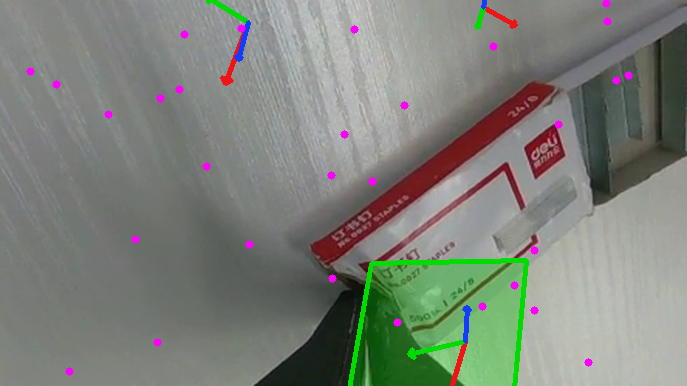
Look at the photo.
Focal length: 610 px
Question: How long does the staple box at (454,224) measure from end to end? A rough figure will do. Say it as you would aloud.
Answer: six centimetres

